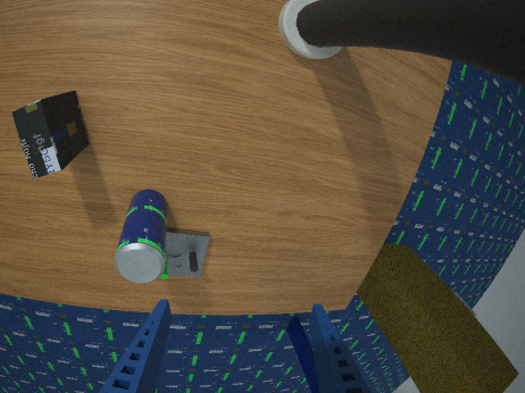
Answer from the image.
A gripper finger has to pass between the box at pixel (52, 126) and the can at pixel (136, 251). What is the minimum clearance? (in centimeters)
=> 9.3 cm.
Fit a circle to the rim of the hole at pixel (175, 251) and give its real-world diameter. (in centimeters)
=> 2.2 cm.
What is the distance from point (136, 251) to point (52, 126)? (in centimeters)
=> 15.1 cm.
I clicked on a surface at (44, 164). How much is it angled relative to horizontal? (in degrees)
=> 0°.
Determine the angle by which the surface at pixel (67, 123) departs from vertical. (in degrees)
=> 0°.
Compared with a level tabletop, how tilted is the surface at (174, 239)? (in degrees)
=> 1°.
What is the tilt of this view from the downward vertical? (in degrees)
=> 31°.
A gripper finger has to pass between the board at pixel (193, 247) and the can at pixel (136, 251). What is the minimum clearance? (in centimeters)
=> 1.0 cm.
